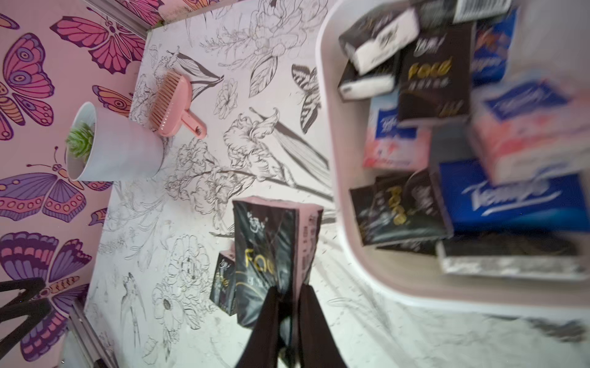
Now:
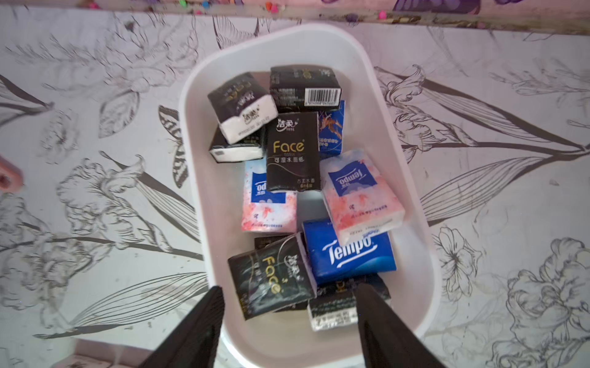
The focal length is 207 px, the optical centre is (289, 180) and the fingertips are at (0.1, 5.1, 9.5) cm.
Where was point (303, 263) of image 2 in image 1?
[435, 199]
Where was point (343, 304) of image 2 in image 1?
[493, 250]
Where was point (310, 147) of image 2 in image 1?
[459, 66]
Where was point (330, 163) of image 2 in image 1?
[485, 90]
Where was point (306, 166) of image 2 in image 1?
[451, 90]
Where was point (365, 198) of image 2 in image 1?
[547, 120]
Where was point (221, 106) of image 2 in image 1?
[354, 38]
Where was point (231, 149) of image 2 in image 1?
[360, 83]
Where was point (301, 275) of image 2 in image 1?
[432, 209]
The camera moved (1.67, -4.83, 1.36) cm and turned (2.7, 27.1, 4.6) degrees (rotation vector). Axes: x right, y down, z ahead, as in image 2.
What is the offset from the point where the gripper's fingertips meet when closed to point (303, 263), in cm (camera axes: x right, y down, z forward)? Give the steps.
In image 1: (435, 199)
Lens distortion: small
With the camera's turn undone = (435, 199) rotated by (-2.7, -27.1, -4.6) degrees = (320, 199)
Parallax in y = 199 − 263 = -64 px
Pixels from centre = 199 − 180 = 19 px
Depth = (focal length × move down − pixels from centre × move ahead) / parallax = (207 × (-4.83) − 19 × 1.36) / (-64) = (-999.81 − 25.84) / (-64) = -1025.65 / (-64) = 16.0 cm
Right of the camera ≈ 1.1 cm
Down from the camera ≈ 6.0 cm
From the fingertips = (right, down, depth) − fingertips = (1.1, 6.0, 16.0) − (0.1, 5.1, 9.5) = (1.0, 0.9, 6.5) cm
Between the fingers? no
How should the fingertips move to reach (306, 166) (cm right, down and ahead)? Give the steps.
In image 1: (451, 90)
Lens distortion: small
With the camera's turn undone = (451, 90) rotated by (-2.7, -27.1, -4.6) degrees = (322, 111)
Parallax in y = 111 − 166 = -55 px
Pixels from centre = 111 − 180 = -69 px
Depth = (focal length × move down − pixels from centre × move ahead) / parallax = (207 × (-4.83) − (-69) × 1.36) / (-55) = (-999.81 − (-93.84)) / (-55) = -905.97 / (-55) = 16.5 cm
Right of the camera = (x − centre x) × depth / focal length = (306 − 289) × 16.5 / 207 = 1.4 cm
Down from the camera = (y − centre y) × depth / focal length = (166 − 180) × 16.5 / 207 = -1.1 cm
From the fingertips = (right, down, depth) − fingertips = (1.4, -1.1, 16.5) − (0.1, 5.1, 9.5) = (1.3, -6.2, 7.0) cm
Between the fingers? no
